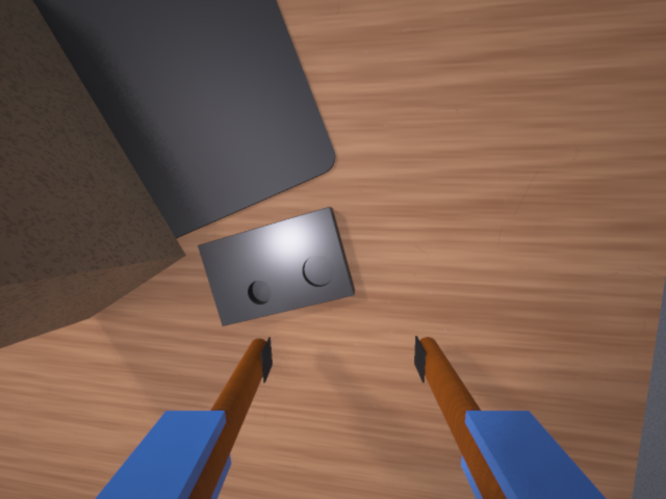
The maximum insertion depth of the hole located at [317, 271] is 0.6 centimetres.
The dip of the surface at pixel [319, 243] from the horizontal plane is 0°.
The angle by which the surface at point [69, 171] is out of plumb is 0°.
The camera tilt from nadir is 9°.
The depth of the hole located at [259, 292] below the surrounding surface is 0.7 centimetres.
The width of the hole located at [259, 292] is 1.6 centimetres.
